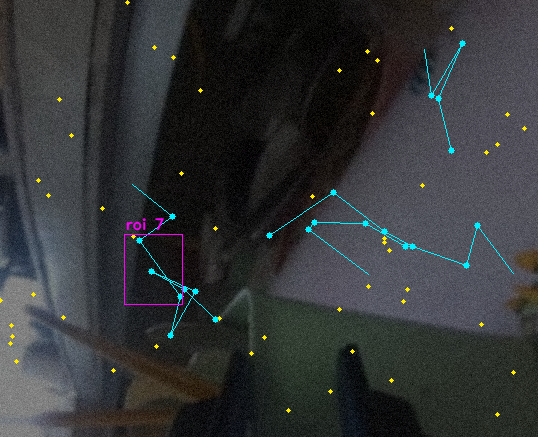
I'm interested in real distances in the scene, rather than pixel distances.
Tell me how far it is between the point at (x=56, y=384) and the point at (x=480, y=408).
1.643 m
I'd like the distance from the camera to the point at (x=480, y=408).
0.136 m
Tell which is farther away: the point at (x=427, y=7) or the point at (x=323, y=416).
the point at (x=427, y=7)
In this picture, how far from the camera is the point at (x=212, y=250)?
0.905 m
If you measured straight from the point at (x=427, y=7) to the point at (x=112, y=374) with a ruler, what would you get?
0.995 m
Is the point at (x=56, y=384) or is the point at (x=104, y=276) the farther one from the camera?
the point at (x=56, y=384)
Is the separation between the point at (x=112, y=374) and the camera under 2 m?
yes
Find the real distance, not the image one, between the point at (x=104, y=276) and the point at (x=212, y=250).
0.369 m
